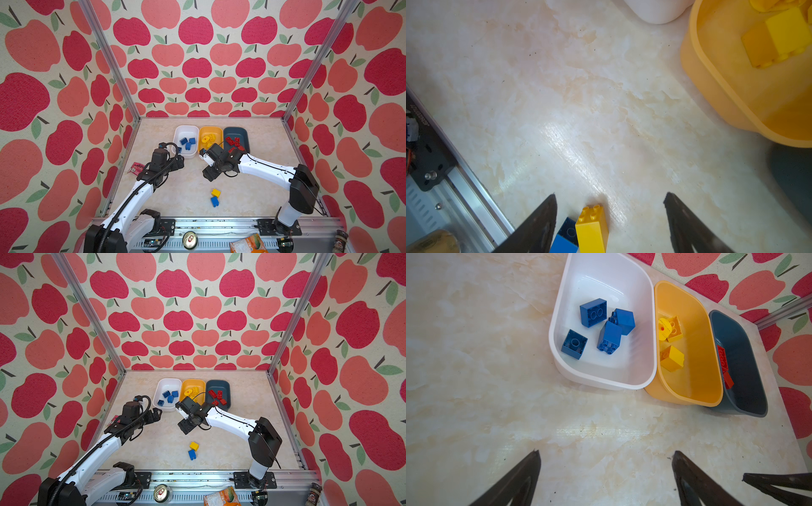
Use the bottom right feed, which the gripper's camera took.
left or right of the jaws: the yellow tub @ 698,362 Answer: right
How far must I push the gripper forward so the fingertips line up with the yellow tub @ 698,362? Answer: I'd say 247 mm.
